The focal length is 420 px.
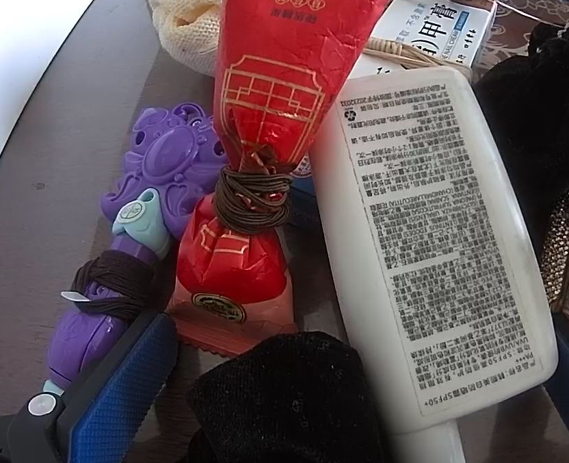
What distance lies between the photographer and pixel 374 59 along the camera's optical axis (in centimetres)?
13.0

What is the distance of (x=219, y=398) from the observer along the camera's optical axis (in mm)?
72

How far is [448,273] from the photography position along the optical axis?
0.087 metres

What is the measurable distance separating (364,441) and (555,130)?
0.289 ft

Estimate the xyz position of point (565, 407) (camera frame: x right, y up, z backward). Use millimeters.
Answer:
(62, -43, -75)

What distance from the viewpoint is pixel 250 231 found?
9.4 cm

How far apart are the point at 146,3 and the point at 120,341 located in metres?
0.205

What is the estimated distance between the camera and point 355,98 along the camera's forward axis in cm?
9.5

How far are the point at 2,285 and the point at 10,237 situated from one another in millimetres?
21

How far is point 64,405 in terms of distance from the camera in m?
0.073

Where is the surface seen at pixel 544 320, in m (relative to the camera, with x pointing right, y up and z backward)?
(0.058, -0.022, -0.082)

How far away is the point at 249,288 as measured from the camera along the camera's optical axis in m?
0.095

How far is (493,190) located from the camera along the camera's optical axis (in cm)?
8.9

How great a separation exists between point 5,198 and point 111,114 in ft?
0.201

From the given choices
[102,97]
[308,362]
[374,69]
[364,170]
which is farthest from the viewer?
[102,97]

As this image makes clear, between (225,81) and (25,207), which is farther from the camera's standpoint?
(25,207)

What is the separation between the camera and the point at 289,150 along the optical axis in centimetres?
8.5

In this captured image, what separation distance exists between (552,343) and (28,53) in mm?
250

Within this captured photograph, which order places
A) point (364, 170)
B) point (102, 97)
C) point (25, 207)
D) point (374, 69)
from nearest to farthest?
point (364, 170)
point (374, 69)
point (25, 207)
point (102, 97)

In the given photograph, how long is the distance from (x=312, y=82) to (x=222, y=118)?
20 mm

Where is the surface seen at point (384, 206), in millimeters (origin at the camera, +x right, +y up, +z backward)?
(22, 5, -91)

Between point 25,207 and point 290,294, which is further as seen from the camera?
point 25,207
